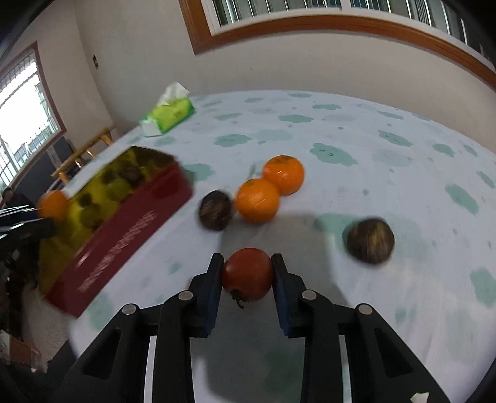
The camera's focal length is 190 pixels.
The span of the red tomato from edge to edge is 1.2 inches.
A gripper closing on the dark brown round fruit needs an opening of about 1.3 inches.
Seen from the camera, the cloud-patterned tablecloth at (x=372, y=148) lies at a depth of 8.6 inches.
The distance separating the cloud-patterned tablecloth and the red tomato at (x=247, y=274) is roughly 9.7 inches.
